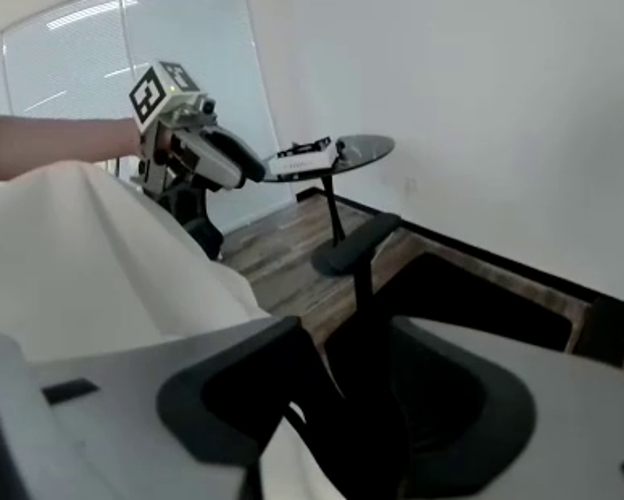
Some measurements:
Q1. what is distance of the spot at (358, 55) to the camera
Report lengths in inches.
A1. 48.6

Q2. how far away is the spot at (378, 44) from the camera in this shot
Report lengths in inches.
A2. 42.2

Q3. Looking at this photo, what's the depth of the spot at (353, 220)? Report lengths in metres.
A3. 1.980

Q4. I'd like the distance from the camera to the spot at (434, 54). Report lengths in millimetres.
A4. 852

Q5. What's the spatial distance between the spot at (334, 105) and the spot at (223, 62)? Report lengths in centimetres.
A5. 112.2

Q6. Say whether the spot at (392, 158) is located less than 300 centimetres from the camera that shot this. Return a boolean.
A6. True

